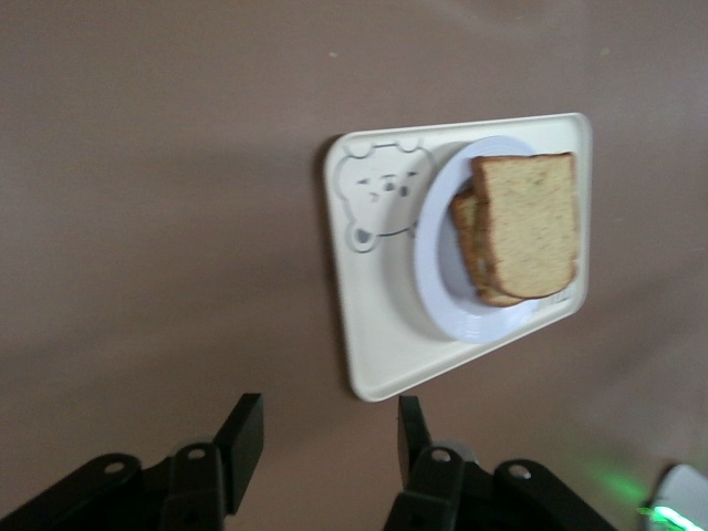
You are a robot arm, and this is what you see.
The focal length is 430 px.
Camera distance of the slice @ <533, 221>, in centimeters? Just the number. 45.2
Camera distance of point <132, 132>, in centimeters? Just the number. 30.0
Camera distance of point <152, 512>, in centimeters? Just the number. 10.3
Camera distance of point <408, 316>, in centimeters? Just the number. 45.8
